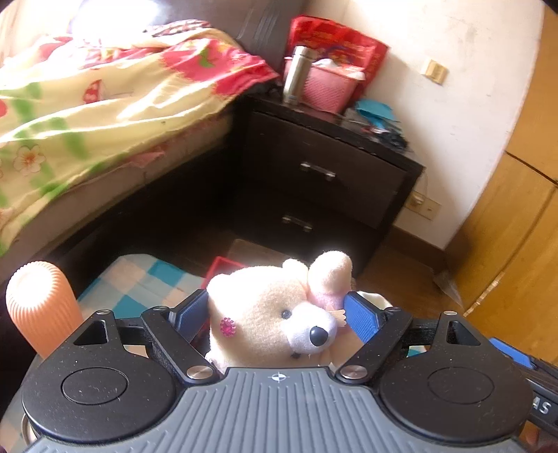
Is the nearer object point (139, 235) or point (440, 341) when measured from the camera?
point (440, 341)

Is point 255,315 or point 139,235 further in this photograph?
point 139,235

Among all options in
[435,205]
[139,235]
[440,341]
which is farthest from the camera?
[435,205]

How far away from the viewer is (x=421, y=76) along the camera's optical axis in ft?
2.52

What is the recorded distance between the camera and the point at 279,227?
0.83 metres

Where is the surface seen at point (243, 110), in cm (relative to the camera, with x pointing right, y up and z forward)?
(-9.7, 35.0, 66.8)

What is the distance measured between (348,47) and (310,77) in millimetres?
245

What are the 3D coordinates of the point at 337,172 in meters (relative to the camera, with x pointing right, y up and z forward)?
(0.159, 0.170, 0.677)

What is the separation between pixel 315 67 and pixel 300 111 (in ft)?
0.72

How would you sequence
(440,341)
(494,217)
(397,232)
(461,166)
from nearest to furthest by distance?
1. (440,341)
2. (494,217)
3. (461,166)
4. (397,232)

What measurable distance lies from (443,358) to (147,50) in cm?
101.5

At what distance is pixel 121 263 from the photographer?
36.8cm

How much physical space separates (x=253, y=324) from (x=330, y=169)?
0.62m

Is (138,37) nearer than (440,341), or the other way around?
(440,341)

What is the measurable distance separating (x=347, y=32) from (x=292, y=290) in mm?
986

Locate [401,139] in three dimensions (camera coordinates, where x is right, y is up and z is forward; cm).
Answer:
(37.9, 29.5, 69.8)

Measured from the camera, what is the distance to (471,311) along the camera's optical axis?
719 millimetres

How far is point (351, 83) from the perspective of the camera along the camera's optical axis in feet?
2.35

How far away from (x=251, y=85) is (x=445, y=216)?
3.236ft

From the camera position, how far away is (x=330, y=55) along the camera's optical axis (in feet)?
2.58

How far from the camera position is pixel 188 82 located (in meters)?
0.55

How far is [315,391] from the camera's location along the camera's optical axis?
0.05m

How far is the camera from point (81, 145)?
277mm
